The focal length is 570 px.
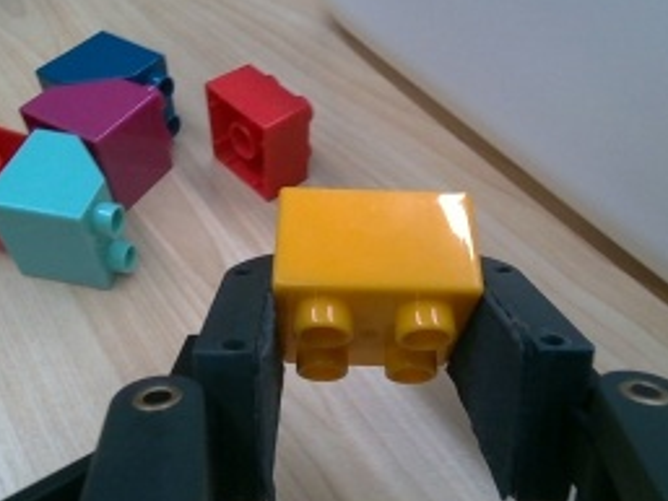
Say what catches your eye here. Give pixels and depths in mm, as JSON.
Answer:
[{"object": "orange block", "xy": [375, 260], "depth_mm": 76}]

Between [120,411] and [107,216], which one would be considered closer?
[120,411]

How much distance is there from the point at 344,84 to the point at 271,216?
3.24 inches

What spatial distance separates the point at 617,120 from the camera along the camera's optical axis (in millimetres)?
158

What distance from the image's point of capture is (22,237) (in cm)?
15.2

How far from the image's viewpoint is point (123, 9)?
270mm

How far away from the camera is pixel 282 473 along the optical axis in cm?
13.5

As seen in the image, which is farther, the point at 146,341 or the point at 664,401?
the point at 146,341

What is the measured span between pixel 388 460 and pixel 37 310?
4.21 inches

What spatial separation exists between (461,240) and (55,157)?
4.95 inches

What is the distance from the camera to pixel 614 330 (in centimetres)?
16.8

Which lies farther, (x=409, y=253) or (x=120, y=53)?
(x=120, y=53)

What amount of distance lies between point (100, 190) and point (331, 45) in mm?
148

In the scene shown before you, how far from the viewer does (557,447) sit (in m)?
0.076

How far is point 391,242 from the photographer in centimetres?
7.7

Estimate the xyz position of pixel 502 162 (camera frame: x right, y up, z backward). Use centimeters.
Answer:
(6.3, 3.3, -21.5)

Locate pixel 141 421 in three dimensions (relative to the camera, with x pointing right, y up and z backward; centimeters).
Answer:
(-2.2, -1.9, -6.3)

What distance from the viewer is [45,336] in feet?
0.507
